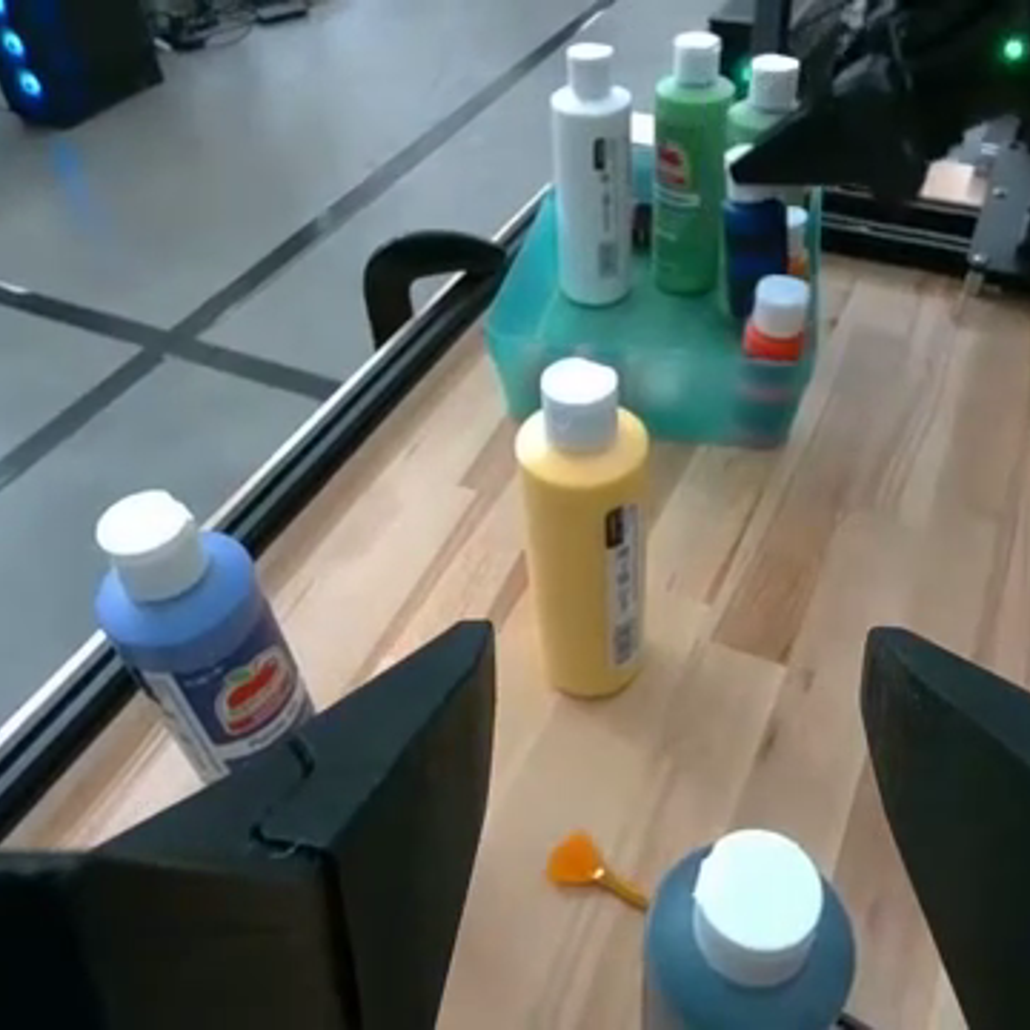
If you traced a finger across the picture starting from its left side, would it hit the white cap at <759, 891> after the bottle at <582, 442>?
yes
Adding atmospheric haze in post, where far objects fade toward gray, which of the bottle at <582, 442> or the white cap at <759, 891> would keep more of its original color?
the white cap
If the white cap at <759, 891> started tipping sideways toward the bottle at <582, 442>, which side of the white cap at <759, 891>, right or left as the camera sees it, would need a brace?
left
If a horizontal line swept up the image from its bottom edge, which would it touch first, the white cap at <759, 891> or the bottle at <582, 442>?
the white cap
